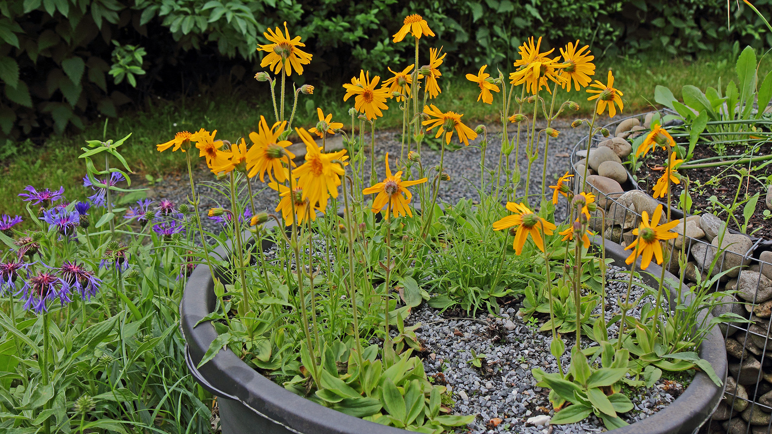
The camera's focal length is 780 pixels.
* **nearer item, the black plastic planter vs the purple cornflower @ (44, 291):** black plastic planter
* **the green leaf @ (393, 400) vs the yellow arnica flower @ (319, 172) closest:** yellow arnica flower
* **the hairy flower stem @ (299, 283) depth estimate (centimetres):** 90.7
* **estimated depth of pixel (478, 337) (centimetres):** 114.6
